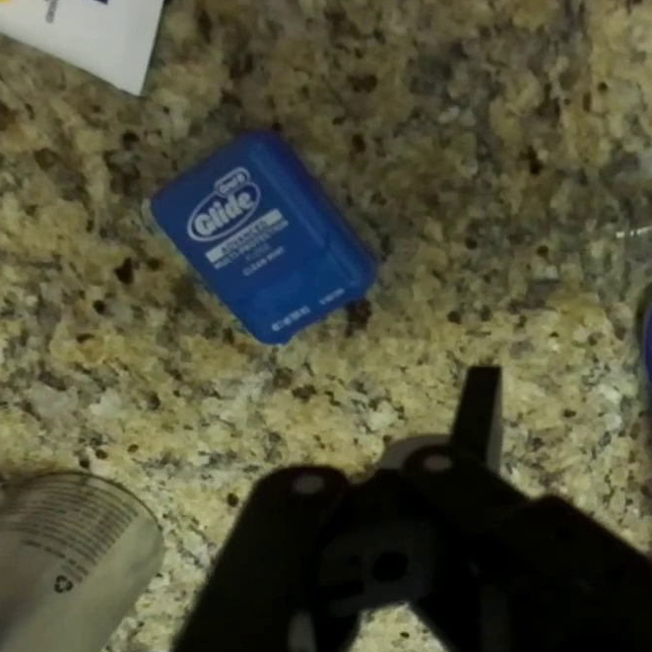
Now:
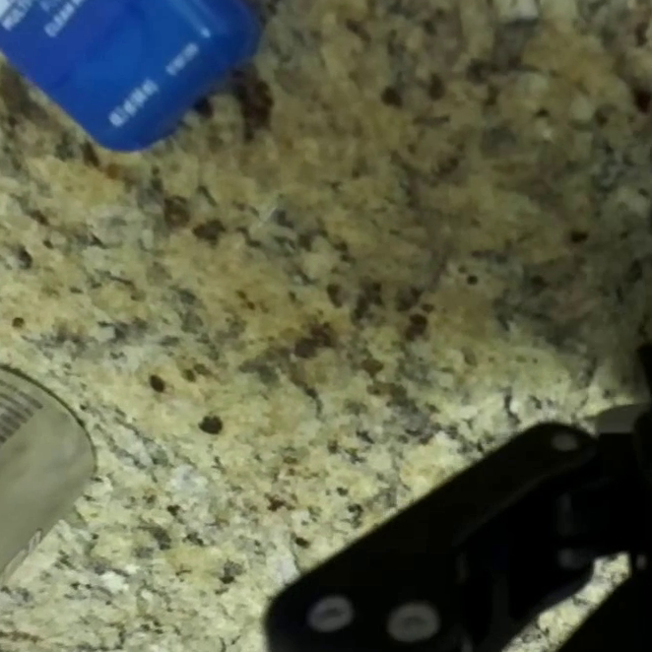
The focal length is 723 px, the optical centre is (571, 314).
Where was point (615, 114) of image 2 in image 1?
[601, 339]
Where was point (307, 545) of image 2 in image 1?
hidden
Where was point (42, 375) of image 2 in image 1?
[139, 489]
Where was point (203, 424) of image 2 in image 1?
hidden
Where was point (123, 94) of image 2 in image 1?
[285, 313]
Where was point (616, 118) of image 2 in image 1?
[602, 341]
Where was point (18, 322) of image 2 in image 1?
[133, 448]
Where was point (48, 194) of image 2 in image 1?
[188, 359]
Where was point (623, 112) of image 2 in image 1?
[607, 338]
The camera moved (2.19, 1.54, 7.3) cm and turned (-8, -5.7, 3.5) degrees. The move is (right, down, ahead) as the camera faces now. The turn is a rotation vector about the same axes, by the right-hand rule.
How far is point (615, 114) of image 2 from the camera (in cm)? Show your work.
Same point in image 1: (601, 339)
Lens distortion: small
Without the rotation = (601, 339) rotated by (8, 5.7, -3.5) degrees = (672, 233)
Disparity in y = 233 - 114 = 119 px
Pixels from centre = 233 - 314 = -81 px
Depth = (focal length × move down - pixels from centre × move ahead) / disparity = (723 × 1.54 - (-81) × 7.3) / 119 = (1113.42 - (-591.3)) / 119 = 1704.72 / 119 = 14.3 cm
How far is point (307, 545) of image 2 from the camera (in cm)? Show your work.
Same point in image 1: hidden, so can't triangulate
Depth by eye ≈ 21.9 cm
